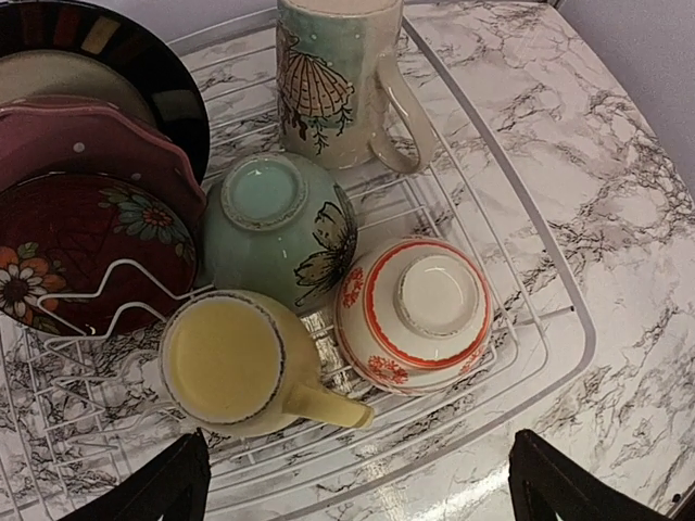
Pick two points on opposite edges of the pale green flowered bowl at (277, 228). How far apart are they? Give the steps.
Real size ~ 10.3 cm
Edge pixels: (207, 204), (352, 254)
Size in the image = sqrt((352 - 207)**2 + (254 - 204)**2) = 153 px
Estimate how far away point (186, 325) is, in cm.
14.1
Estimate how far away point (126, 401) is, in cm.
24.3
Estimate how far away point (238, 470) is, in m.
0.238
